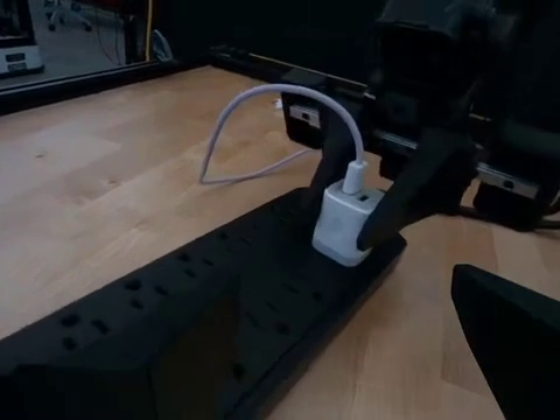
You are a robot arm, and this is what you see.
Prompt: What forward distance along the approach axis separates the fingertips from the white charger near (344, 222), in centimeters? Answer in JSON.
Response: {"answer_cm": 10.3}

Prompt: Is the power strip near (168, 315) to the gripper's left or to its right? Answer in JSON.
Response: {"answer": "left"}

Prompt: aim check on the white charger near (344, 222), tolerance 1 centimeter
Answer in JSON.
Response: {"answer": false}

